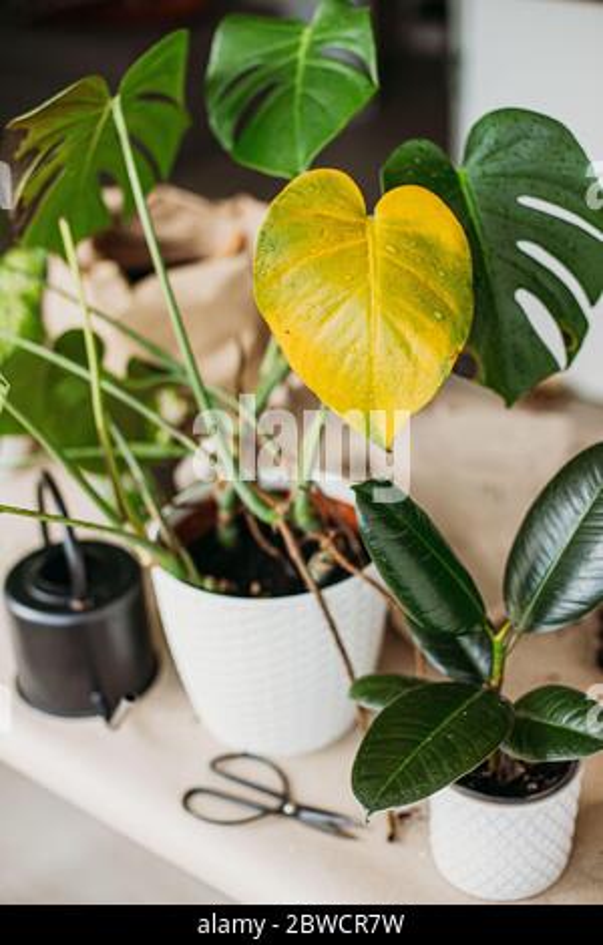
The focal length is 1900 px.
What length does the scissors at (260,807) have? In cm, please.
16 centimetres.
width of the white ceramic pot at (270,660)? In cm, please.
19 centimetres.
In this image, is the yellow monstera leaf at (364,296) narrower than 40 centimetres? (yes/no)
Yes.
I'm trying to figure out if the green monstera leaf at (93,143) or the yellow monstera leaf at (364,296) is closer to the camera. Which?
The yellow monstera leaf.
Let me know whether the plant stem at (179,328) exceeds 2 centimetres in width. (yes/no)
No.
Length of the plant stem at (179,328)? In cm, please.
40 centimetres.
